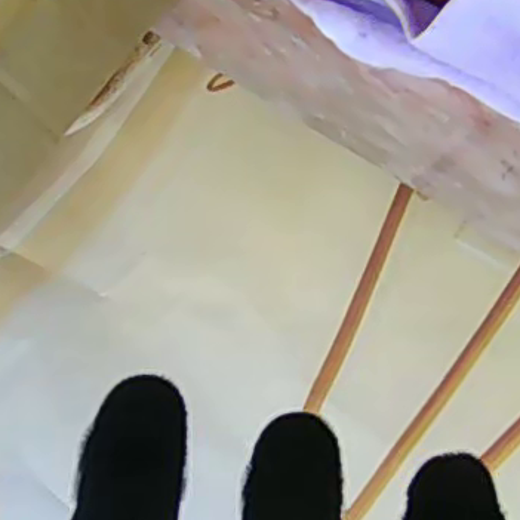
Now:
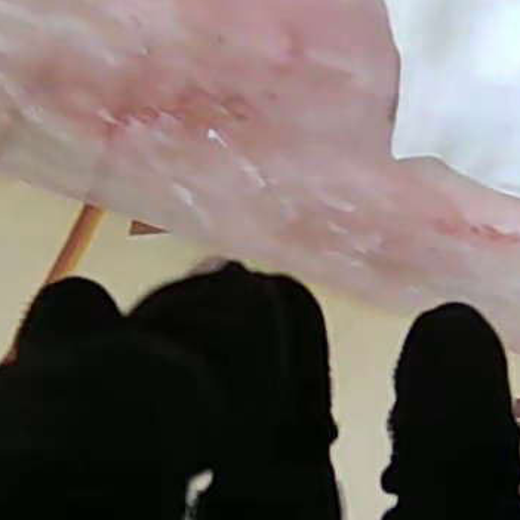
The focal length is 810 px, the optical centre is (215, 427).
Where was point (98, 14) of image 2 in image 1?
out of view
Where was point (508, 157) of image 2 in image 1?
out of view
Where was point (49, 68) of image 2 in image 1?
out of view
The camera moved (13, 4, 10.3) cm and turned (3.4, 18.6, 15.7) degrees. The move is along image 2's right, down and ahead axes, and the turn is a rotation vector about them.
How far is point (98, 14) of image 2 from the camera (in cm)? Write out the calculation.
Same point in image 1: out of view, so can't triangulate
Depth by eye ≈ 22.2 cm
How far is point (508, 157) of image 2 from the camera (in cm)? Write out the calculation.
Same point in image 1: out of view, so can't triangulate
Depth by eye ≈ 19.8 cm
